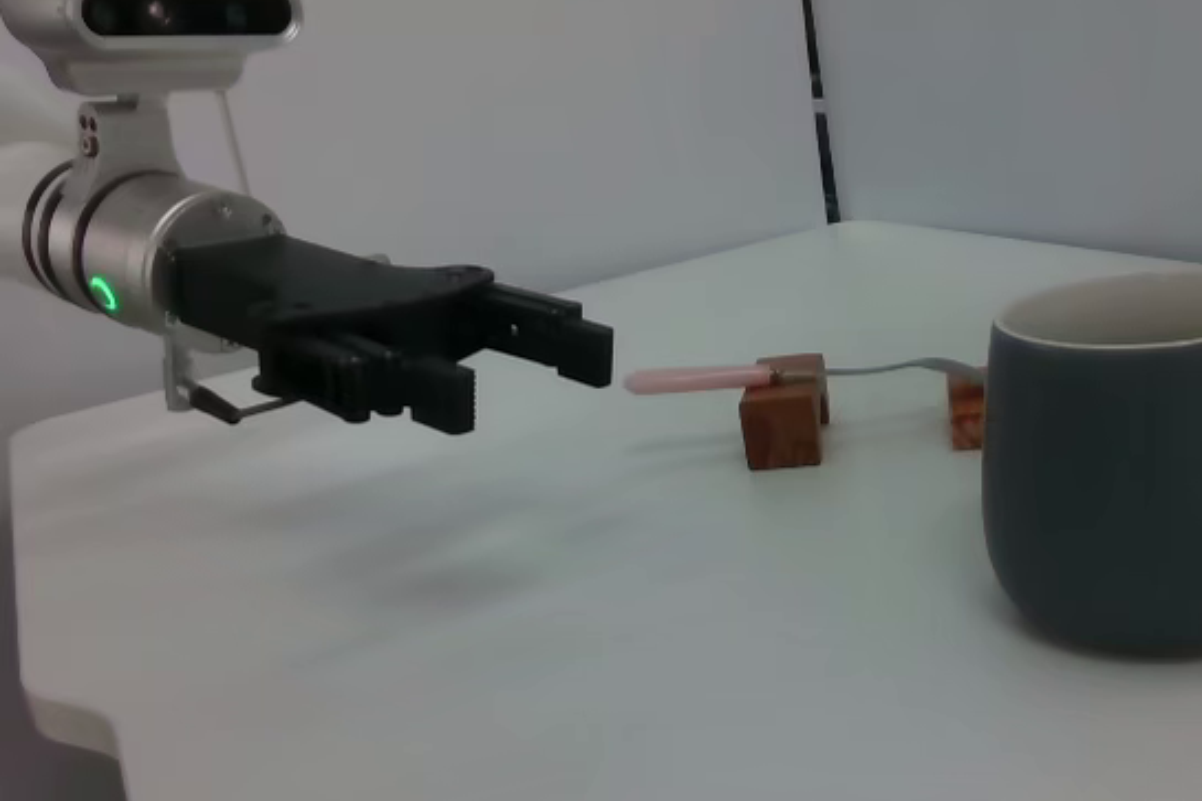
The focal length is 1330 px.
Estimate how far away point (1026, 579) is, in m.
0.363
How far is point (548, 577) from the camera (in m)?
0.461
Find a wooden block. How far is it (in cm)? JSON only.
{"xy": [967, 396], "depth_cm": 52.8}
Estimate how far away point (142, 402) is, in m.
0.787
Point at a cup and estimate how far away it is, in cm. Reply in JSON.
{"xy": [1170, 499], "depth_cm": 33.4}
